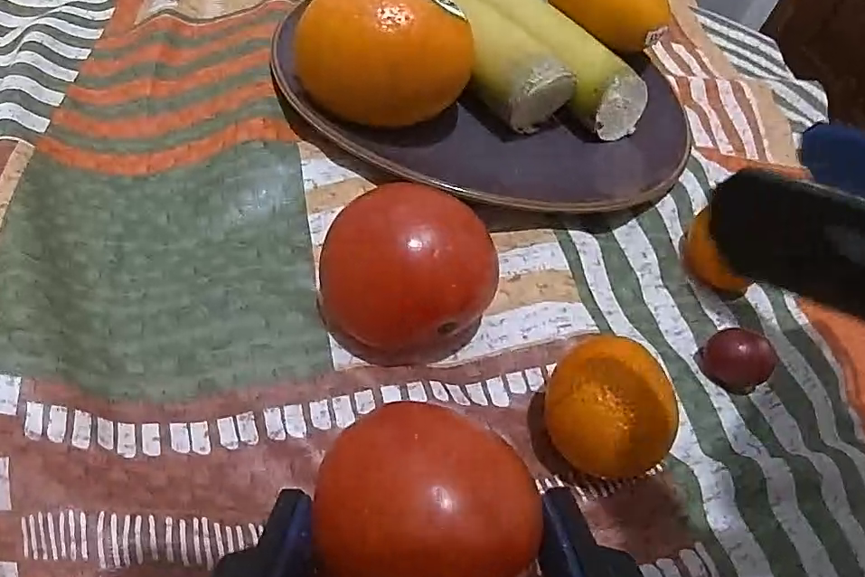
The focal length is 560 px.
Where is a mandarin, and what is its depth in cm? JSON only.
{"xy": [610, 407], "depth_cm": 12.7}
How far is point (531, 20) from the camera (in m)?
0.219
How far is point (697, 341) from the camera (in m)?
0.180
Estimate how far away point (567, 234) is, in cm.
19.0
